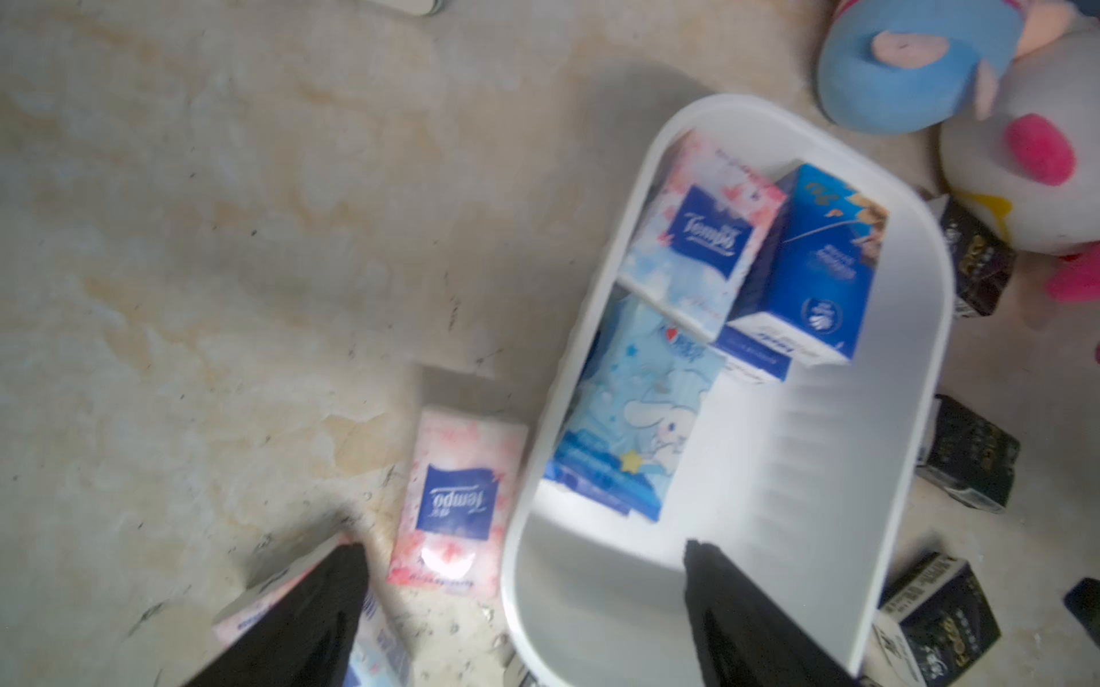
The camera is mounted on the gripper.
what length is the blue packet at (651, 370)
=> 2.8 in
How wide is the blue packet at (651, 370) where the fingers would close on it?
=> 1.9 in
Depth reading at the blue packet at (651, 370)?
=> 6.1 in
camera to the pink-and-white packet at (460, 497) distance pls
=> 6.8 in
